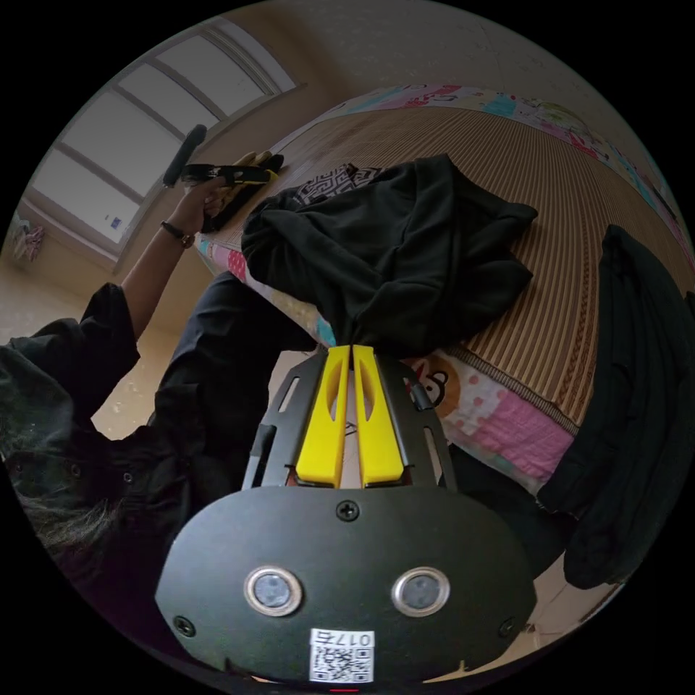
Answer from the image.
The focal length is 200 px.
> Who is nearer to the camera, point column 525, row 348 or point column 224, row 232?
point column 525, row 348
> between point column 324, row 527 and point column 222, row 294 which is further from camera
point column 222, row 294
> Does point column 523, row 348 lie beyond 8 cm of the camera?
Yes.
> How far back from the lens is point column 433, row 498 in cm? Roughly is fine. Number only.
5
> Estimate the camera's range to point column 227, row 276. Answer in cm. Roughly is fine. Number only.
47
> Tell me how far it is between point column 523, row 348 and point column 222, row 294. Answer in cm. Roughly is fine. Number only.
59
